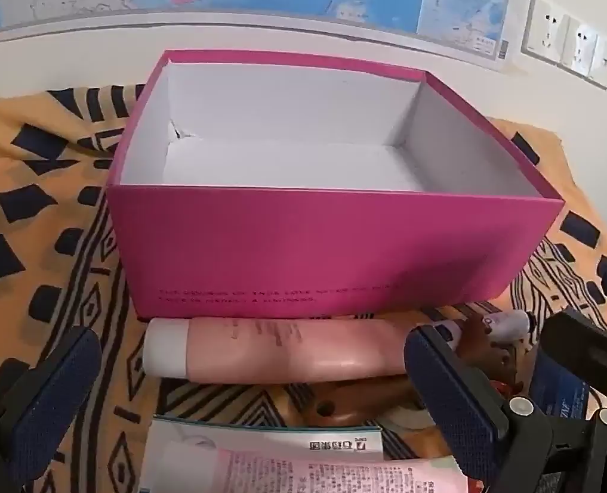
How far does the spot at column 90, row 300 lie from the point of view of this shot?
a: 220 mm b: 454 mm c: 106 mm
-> a: 220 mm
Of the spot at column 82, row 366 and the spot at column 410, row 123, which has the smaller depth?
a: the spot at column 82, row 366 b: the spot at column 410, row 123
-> a: the spot at column 82, row 366
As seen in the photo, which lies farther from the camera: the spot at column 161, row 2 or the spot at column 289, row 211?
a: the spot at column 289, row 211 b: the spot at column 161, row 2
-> b: the spot at column 161, row 2
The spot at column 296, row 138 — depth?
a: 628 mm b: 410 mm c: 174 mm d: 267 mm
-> b: 410 mm
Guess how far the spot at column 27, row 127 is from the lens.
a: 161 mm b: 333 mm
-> b: 333 mm
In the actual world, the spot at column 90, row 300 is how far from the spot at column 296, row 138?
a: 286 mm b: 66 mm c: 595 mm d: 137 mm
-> a: 286 mm
